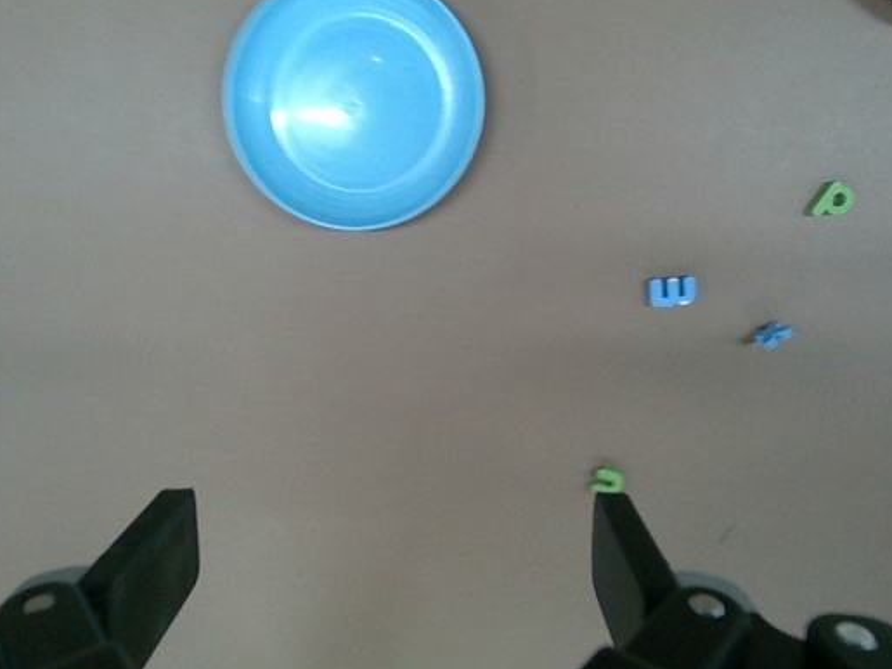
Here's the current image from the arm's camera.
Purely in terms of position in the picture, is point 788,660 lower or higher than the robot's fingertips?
In the picture, point 788,660 appears lower than the robot's fingertips.
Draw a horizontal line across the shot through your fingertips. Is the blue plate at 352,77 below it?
No.
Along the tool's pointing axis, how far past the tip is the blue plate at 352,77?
Roughly 15.2 in ahead of the tips.
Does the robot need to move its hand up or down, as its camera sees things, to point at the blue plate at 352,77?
Up in the wrist-cam view.
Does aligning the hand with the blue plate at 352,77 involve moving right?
no
